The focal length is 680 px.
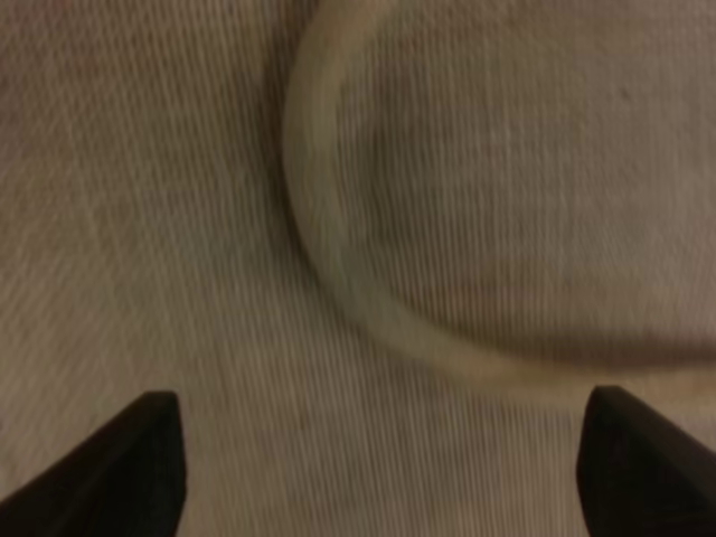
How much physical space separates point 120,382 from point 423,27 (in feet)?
0.416

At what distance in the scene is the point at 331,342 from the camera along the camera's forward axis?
0.644ft

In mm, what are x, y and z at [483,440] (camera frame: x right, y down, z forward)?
(39, 54, 210)

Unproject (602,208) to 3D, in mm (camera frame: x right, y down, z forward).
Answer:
(69, -16, 193)

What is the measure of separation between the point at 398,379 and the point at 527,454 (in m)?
0.049

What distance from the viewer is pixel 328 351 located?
19.7cm

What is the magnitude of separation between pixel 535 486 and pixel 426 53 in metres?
0.136

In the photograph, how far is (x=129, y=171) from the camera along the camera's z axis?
17.7 centimetres

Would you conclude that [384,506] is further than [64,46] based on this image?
Yes

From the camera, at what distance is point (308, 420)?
0.202 m

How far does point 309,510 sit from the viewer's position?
0.211 m

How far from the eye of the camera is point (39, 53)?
0.166 m

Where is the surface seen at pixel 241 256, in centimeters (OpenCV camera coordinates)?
(-3.2, -0.2, 18.6)

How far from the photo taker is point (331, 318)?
19.5 centimetres

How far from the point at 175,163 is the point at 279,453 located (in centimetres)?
9.0

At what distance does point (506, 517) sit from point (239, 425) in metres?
0.090

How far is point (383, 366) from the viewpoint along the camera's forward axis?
0.655 ft

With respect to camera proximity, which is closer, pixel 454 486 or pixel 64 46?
pixel 64 46

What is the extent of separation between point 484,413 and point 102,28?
0.149 m

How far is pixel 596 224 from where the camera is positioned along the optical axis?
0.194 metres

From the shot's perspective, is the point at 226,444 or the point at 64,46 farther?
the point at 226,444
